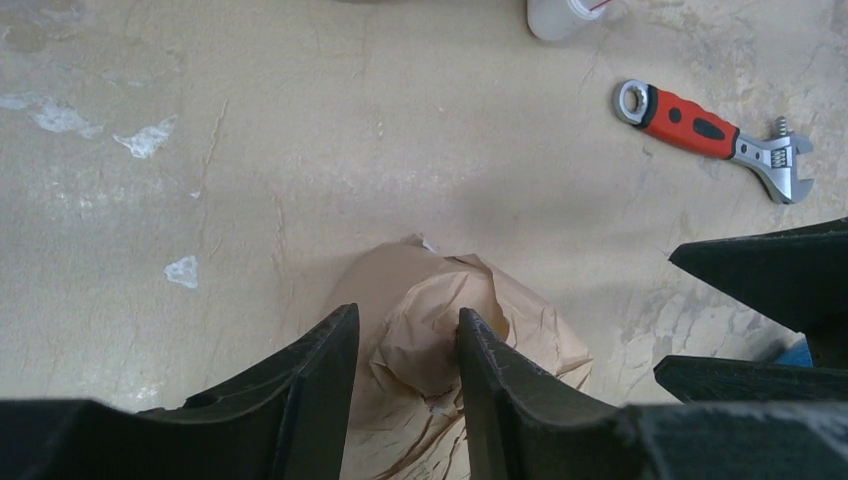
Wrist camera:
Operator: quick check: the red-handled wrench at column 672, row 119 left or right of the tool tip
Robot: right
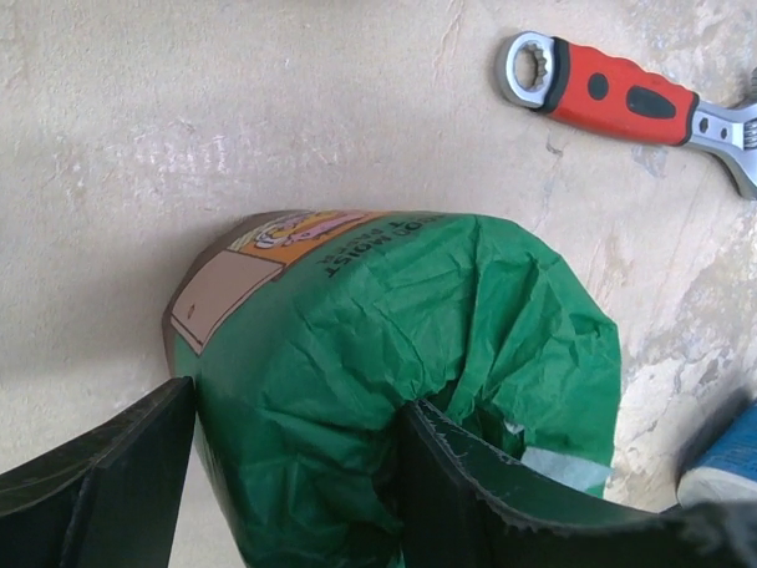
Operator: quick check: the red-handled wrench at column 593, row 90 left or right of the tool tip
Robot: right
